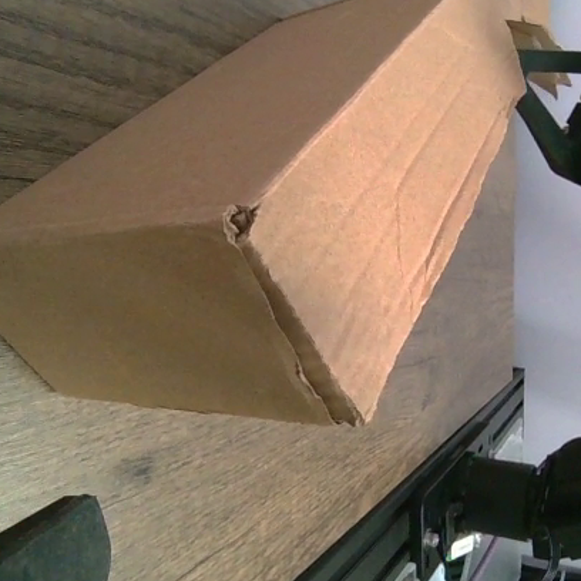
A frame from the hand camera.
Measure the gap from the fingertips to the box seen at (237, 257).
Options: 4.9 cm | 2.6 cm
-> 4.9 cm
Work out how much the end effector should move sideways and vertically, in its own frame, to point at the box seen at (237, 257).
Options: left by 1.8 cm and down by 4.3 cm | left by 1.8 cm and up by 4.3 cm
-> left by 1.8 cm and up by 4.3 cm
